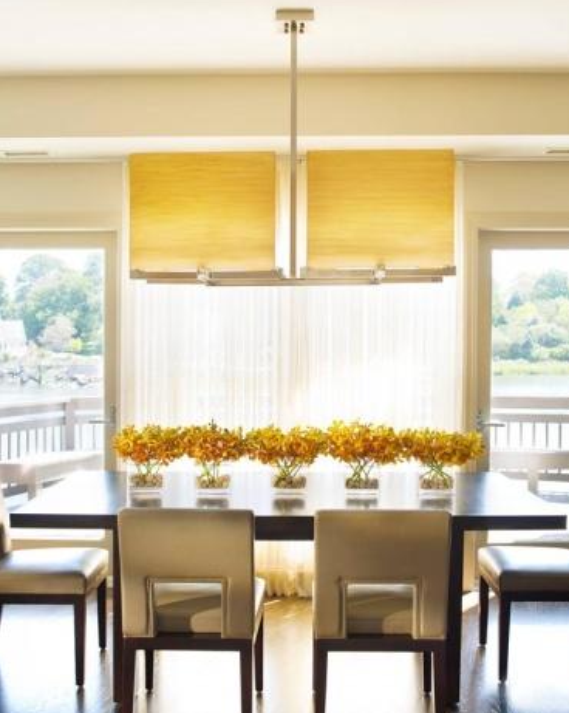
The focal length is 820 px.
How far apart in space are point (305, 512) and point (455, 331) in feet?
6.31

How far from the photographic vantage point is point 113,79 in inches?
165

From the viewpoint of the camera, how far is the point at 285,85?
4132mm

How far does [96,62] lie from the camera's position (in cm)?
400

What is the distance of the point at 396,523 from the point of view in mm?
2789

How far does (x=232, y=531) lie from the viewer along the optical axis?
2.81 meters

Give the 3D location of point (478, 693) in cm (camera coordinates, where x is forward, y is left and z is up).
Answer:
(333, -79, -137)

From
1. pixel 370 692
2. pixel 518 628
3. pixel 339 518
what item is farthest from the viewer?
pixel 518 628

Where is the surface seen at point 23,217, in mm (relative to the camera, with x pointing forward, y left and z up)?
(4800, 1523, 814)

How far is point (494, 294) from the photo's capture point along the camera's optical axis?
484cm

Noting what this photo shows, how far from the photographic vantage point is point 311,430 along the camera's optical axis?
11.5 feet

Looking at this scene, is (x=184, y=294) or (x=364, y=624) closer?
(x=364, y=624)

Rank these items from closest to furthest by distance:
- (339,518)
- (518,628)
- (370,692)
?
1. (339,518)
2. (370,692)
3. (518,628)

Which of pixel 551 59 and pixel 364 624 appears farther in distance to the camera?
pixel 551 59

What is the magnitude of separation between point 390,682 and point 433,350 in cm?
191

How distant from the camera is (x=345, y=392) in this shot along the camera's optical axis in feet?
15.4

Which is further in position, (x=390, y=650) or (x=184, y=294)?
(x=184, y=294)

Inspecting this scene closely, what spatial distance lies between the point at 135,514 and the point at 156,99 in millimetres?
2314

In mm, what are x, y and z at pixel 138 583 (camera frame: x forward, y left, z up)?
(2845, 504, -785)

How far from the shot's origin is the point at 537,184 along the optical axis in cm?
465

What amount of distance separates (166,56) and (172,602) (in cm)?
251

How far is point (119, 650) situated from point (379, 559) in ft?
3.78

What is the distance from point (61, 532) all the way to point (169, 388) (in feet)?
3.64
